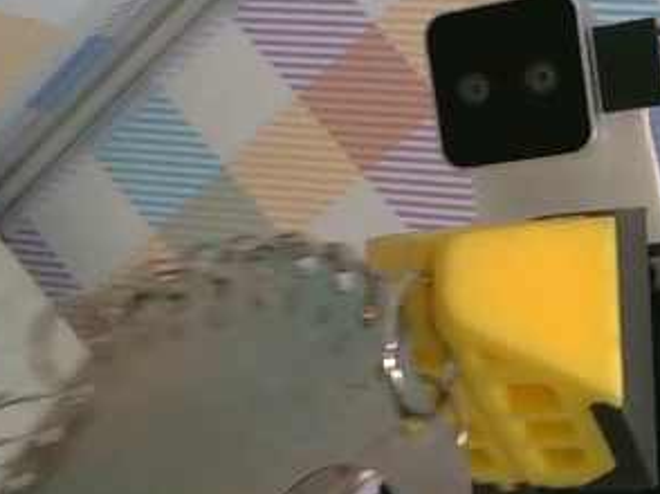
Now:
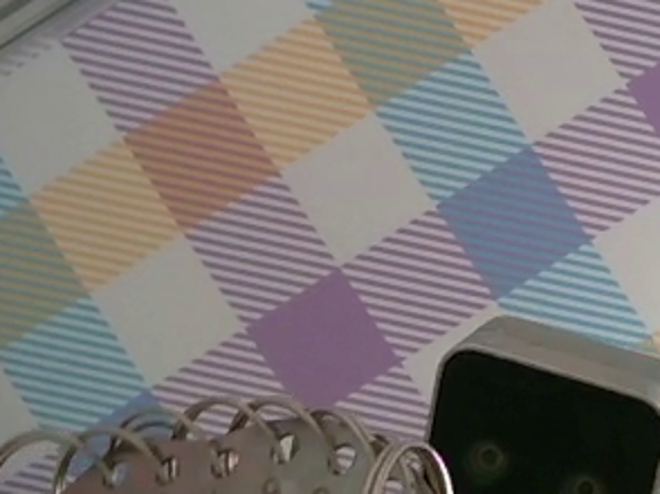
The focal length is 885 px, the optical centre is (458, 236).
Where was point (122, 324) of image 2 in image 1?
hidden
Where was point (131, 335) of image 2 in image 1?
hidden
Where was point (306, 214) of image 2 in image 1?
hidden
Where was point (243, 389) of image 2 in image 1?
hidden
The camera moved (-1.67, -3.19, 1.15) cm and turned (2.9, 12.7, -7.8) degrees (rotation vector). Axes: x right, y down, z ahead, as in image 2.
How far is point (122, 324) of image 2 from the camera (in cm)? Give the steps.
In image 1: hidden, so can't triangulate
Estimated depth ≈ 68.5 cm
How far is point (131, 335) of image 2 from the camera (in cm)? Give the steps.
In image 1: hidden, so can't triangulate
Estimated depth ≈ 68.5 cm
